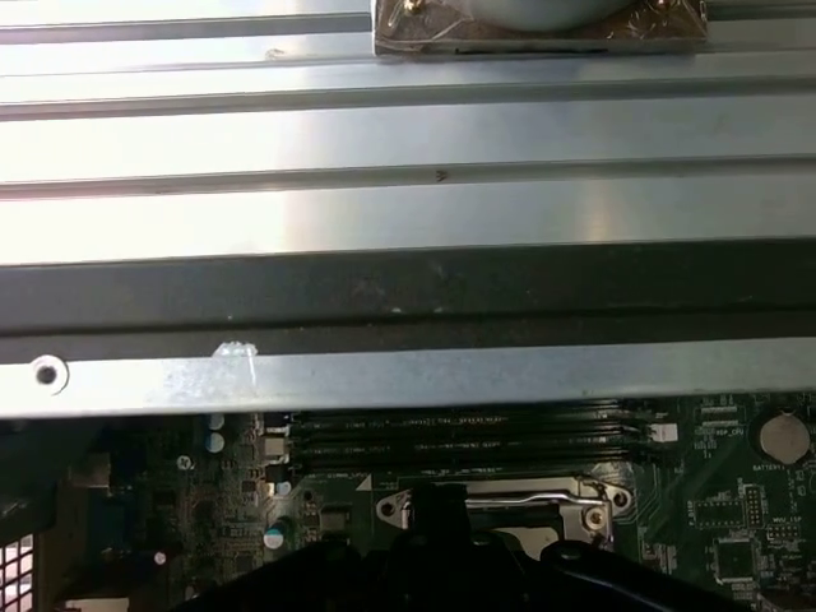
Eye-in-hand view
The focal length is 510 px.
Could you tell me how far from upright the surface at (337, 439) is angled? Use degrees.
86

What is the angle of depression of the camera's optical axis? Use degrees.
85

